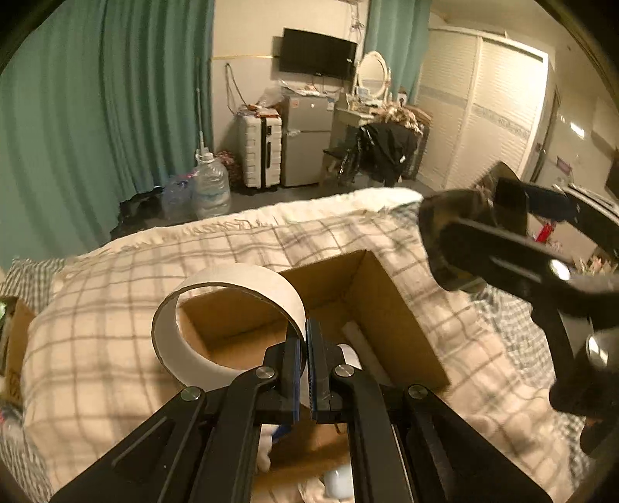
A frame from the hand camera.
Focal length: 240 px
Identify the one closer to the camera: the surface at x=241, y=199 or the open cardboard box near x=390, y=309. The open cardboard box near x=390, y=309
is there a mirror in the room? yes, an oval one
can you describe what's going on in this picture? a gripper is holding a pale ring-shaped item over an open brown box on a bed with a plaid cover. behind the bed there's a suitcase, a small fridge, a vanity with a mirror and a tv on the wall. teal curtains hang on the left and a white louvered closet is on the right.
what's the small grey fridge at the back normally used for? keeping food and drinks cold
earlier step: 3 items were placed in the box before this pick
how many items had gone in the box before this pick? 3 items
